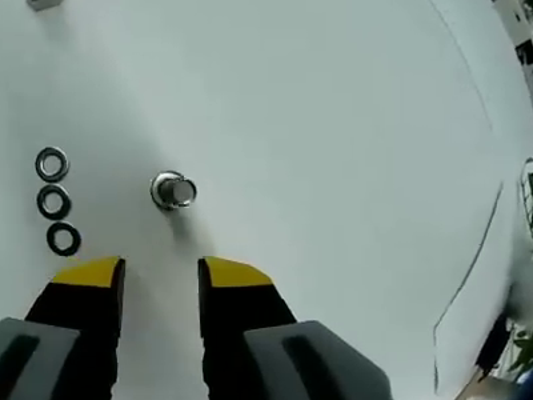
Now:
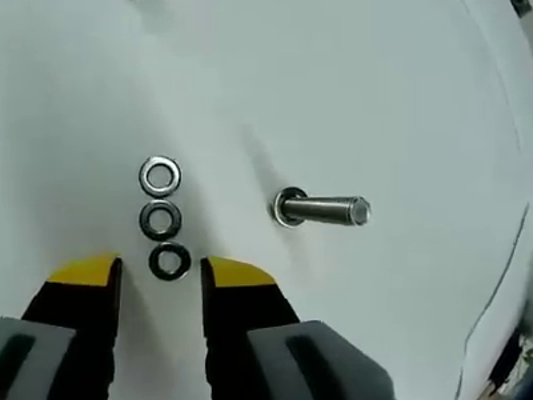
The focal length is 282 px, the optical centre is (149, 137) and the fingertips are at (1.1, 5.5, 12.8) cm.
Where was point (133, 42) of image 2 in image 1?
[41, 51]
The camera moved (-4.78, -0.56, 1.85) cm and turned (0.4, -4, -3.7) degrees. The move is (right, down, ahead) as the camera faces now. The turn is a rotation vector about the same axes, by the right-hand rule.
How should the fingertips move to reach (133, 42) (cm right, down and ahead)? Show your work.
Same point in image 1: (41, 51)
Lens distortion: too large to triangulate
Depth by eye ≈ 14.9 cm
Right of the camera ≈ -0.8 cm
Down from the camera ≈ -5.3 cm
Offset = (right, down, depth) - fingertips = (-0.8, -5.3, 14.9) - (1.1, 5.5, 12.8) = (-1.9, -10.8, 2.1) cm
Is that point where the fingertips would close? no
